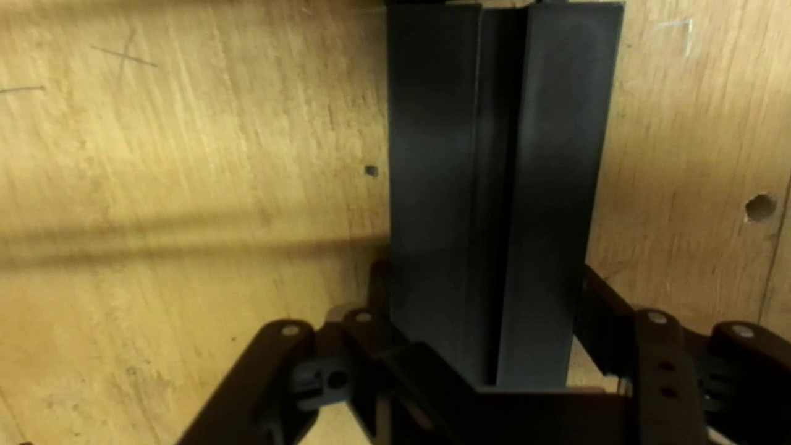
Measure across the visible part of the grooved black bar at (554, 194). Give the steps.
Physical span ≈ 2.5 cm
Endpoints: (514, 191), (593, 197)
Span in pixels = √((593 − 514)² + (197 − 191)²) = 79 px
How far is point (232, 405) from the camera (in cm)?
8.8
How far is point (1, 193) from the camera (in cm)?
15.8
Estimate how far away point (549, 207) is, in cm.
14.1
